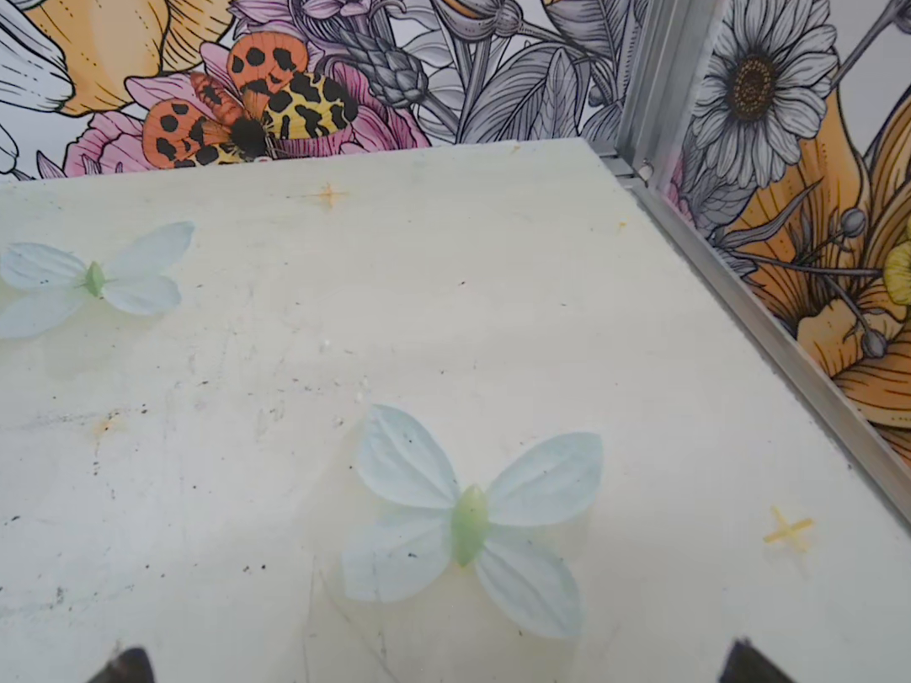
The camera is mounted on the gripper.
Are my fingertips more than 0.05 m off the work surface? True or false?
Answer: True
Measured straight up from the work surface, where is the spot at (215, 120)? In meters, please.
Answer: It's 0.017 m up.
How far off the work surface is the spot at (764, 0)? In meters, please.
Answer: It's 0.100 m up.
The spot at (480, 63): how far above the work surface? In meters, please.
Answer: Its height is 0.045 m.
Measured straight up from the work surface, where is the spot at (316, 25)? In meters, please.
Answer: It's 0.073 m up.
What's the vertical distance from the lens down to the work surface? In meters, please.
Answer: It's 0.196 m up.
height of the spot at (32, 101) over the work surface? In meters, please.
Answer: It's 0.037 m up.
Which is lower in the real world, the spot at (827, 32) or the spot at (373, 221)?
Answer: The spot at (373, 221) is lower.
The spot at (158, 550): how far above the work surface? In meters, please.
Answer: It's 0.000 m up.
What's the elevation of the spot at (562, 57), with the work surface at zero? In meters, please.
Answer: It's 0.047 m up.
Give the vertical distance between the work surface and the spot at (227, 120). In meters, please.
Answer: It's 0.017 m up.
